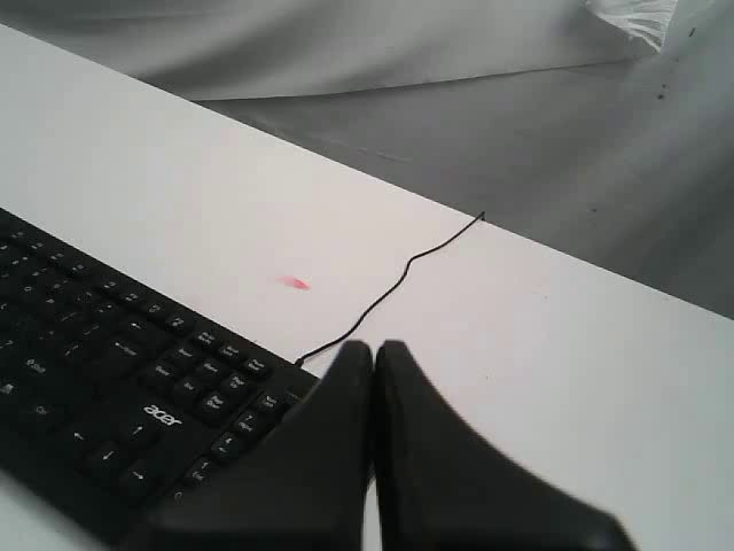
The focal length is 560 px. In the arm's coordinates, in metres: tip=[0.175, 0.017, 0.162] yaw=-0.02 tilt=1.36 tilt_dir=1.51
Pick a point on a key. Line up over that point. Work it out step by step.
Key: pixel (227, 448)
Going straight down, the gripper lands: below the image
Offset right in the image: about -0.033 m
Offset up in the image: about 0.103 m
Image right, in the arm's axes = (cos(yaw), sin(yaw)) = (cos(-0.02), sin(-0.02)) = (1.000, -0.020)
Image up, in the arm's axes = (-sin(yaw), cos(yaw)) = (0.020, 1.000)
Move = offset right * image right + offset up * image up = -0.033 * (1.000, -0.020) + 0.103 * (0.020, 1.000) = (-0.031, 0.104) m
New position = tip + move = (0.175, 0.017) + (-0.031, 0.104) = (0.144, 0.121) m
Length of the move = sqrt((-0.031)^2 + 0.104^2) = 0.109 m
Already lined up (within 0.02 m)? 0.109 >= 0.02, so no
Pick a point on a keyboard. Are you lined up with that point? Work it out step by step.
Keyboard: pixel (133, 398)
Going straight down, the gripper lands: below the image
Offset right in the image: about -0.087 m
Offset up in the image: about 0.126 m
Image right, in the arm's axes = (cos(yaw), sin(yaw)) = (cos(-0.02), sin(-0.02)) = (1.000, -0.020)
Image up, in the arm's axes = (-sin(yaw), cos(yaw)) = (0.020, 1.000)
Move = offset right * image right + offset up * image up = -0.087 * (1.000, -0.020) + 0.126 * (0.020, 1.000) = (-0.084, 0.128) m
New position = tip + move = (0.175, 0.017) + (-0.084, 0.128) = (0.091, 0.145) m
Length of the move = sqrt((-0.084)^2 + 0.128^2) = 0.153 m
Lined up (within 0.02 m)? 0.153 >= 0.02, so no
